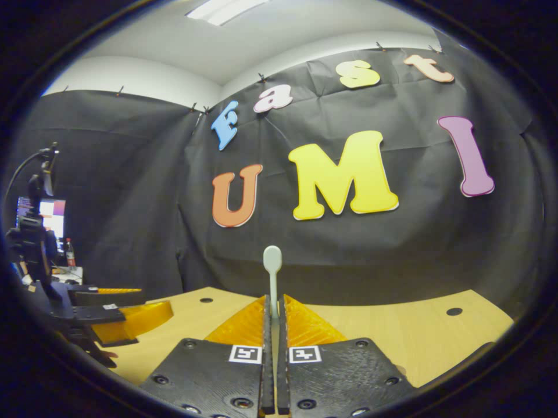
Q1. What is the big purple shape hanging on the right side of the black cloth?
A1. The letter I

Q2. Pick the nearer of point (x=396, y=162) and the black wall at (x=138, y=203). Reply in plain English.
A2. In the depth comparison of point (x=396, y=162) and the black wall at (x=138, y=203), the closer one is point (x=396, y=162).

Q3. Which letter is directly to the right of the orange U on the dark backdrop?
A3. The yellow M

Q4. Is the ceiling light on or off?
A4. On

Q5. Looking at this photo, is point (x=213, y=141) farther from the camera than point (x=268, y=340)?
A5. yes

